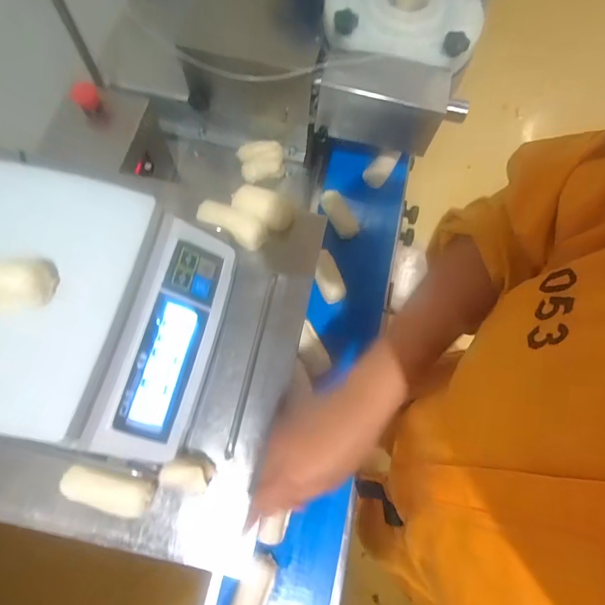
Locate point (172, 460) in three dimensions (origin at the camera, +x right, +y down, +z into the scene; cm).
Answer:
(-13.2, 16.1, 41.1)

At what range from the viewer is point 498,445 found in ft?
0.717

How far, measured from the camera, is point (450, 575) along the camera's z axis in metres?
0.221

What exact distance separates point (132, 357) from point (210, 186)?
0.510 meters

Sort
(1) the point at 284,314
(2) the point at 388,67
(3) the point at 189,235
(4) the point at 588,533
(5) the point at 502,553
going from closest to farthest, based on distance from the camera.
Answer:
(4) the point at 588,533, (5) the point at 502,553, (3) the point at 189,235, (1) the point at 284,314, (2) the point at 388,67

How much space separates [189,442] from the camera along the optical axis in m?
0.424

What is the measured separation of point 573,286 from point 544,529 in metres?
0.129

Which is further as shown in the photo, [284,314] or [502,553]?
[284,314]

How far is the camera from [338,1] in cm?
62.4

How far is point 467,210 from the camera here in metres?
0.368

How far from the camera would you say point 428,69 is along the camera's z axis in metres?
0.636

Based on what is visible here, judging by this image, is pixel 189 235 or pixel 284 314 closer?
pixel 189 235

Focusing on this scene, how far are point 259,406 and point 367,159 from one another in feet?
1.873

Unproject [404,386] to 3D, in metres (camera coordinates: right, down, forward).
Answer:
(0.085, 0.070, 0.334)

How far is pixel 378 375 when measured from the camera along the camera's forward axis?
34.4cm

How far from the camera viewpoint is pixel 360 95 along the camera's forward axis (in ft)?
2.017

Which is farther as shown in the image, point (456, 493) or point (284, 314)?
point (284, 314)

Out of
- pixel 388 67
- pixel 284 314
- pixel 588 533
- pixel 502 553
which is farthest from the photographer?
pixel 388 67

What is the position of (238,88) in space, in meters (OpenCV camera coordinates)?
(-0.112, -0.377, 0.710)

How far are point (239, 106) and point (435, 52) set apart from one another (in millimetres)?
346

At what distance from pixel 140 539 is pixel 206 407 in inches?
5.60

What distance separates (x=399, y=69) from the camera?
2.077 feet

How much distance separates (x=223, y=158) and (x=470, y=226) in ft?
2.035
